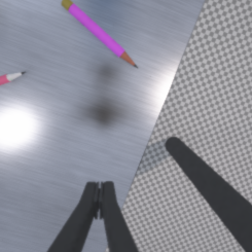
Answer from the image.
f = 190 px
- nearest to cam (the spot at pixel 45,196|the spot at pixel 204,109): The spot at pixel 45,196
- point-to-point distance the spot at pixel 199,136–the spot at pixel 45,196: 93 cm
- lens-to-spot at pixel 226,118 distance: 102 cm
